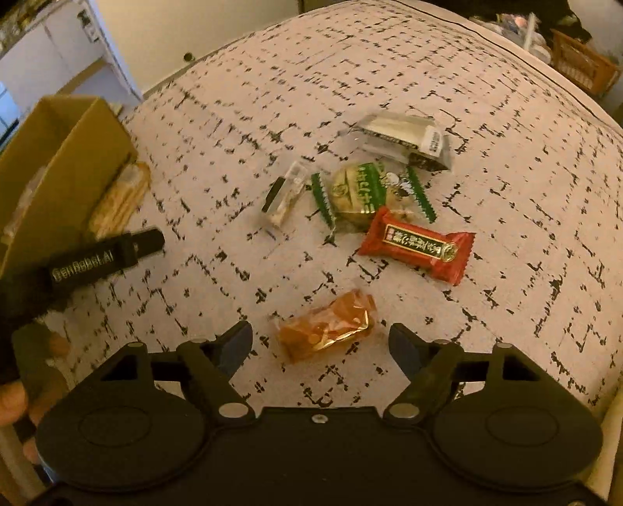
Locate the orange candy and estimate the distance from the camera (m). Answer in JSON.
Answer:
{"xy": [325, 329], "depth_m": 0.150}

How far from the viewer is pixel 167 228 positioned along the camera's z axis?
8.42 inches

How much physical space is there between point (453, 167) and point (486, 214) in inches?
1.96

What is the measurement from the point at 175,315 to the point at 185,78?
0.980 feet

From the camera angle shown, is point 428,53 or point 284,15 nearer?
point 428,53

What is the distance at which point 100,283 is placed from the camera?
0.203 meters

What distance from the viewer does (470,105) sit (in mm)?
238

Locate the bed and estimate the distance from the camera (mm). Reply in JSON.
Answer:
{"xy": [506, 116], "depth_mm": 230}

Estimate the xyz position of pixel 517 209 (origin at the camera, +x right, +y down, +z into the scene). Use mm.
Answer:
(152, -37, 186)

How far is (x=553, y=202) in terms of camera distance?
0.603 ft

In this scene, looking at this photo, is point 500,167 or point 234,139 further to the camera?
point 234,139

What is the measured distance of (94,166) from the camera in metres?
0.200

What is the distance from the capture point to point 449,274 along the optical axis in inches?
6.30

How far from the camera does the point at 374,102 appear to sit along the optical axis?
9.77 inches

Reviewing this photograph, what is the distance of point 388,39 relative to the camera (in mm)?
294

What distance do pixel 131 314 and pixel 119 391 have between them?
0.167m

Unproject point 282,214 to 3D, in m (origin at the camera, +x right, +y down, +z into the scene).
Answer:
(-0.025, -0.029, 0.194)

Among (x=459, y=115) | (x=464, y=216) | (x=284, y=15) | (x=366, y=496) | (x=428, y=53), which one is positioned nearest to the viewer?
(x=366, y=496)

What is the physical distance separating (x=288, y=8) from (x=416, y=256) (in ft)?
5.116
